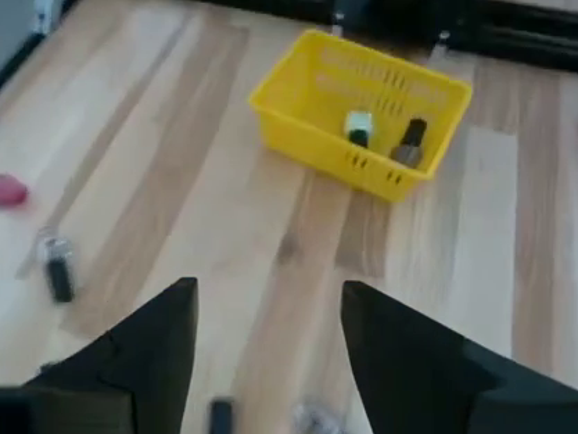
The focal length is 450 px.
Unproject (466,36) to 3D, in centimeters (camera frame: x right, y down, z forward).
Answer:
(18.0, -18.6, 49.1)

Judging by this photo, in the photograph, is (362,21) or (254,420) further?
(362,21)

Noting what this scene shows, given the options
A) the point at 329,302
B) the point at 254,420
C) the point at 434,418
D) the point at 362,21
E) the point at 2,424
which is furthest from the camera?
the point at 362,21

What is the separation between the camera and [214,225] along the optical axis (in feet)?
1.198

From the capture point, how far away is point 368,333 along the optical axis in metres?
0.091

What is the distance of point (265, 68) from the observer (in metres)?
0.469

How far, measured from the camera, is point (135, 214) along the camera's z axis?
0.364m

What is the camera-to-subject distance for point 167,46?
477mm

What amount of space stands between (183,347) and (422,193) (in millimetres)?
344

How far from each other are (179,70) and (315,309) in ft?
0.941

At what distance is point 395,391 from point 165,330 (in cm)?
4.1

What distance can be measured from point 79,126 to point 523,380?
0.429m

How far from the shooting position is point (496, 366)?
0.225 ft

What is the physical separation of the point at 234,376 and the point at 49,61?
38.4cm

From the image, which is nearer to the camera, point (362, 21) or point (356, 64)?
point (356, 64)

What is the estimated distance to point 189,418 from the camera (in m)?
0.287

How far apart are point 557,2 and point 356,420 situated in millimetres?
531

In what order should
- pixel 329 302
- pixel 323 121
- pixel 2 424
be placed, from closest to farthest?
1. pixel 2 424
2. pixel 329 302
3. pixel 323 121

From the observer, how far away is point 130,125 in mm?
415

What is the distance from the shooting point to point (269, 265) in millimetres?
351

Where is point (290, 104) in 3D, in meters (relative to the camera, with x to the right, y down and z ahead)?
(0.000, -0.105, 0.424)

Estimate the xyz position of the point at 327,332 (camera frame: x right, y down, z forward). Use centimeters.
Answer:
(2.7, 8.3, 32.7)
